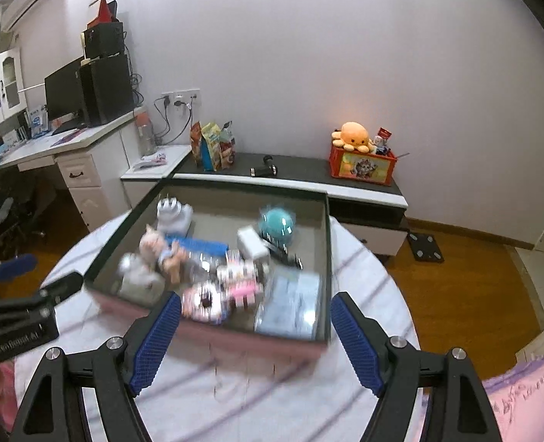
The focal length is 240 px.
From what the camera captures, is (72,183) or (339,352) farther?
(72,183)

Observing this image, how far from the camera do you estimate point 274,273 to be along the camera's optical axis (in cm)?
25.9

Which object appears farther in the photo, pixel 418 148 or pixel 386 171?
pixel 418 148

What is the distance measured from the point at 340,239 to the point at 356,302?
113 millimetres

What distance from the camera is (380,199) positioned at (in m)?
1.029

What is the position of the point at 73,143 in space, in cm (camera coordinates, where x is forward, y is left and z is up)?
(76.5, 90.3, 37.8)

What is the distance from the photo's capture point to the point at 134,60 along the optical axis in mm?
978

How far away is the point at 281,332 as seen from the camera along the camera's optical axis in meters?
0.204

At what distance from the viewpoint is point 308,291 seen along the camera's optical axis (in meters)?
0.242

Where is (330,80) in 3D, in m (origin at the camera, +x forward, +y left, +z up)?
(1.038, -0.309, 0.719)

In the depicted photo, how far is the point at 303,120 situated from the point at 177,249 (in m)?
1.121

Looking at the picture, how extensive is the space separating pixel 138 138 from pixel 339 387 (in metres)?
1.446

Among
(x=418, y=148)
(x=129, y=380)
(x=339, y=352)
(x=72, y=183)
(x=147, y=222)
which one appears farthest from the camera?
(x=418, y=148)

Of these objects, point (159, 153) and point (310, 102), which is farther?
point (159, 153)

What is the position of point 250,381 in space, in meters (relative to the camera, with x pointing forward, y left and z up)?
(0.192, 0.019, -0.156)

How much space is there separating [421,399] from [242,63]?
135.3cm

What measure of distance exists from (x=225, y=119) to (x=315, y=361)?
4.181 ft

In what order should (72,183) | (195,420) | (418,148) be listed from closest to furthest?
(195,420) → (72,183) → (418,148)

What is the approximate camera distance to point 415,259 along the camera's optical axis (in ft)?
4.166

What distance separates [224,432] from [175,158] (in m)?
1.259

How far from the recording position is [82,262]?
286 millimetres

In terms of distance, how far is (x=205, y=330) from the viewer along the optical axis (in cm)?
19.3

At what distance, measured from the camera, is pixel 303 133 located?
123.9 centimetres
